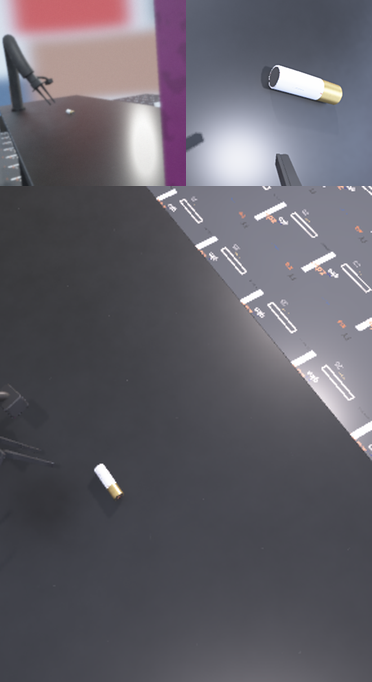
In this image, the depth of the battery @ 304,85 is roughly 18.5 centimetres.
The nearer to the camera, of the point at 305,109 and the point at 235,172, is the point at 235,172.
The camera sees the point at 203,71 at a depth of 16.3 centimetres.
The z-distance from the camera to the point at 227,183 is 16.0 centimetres.
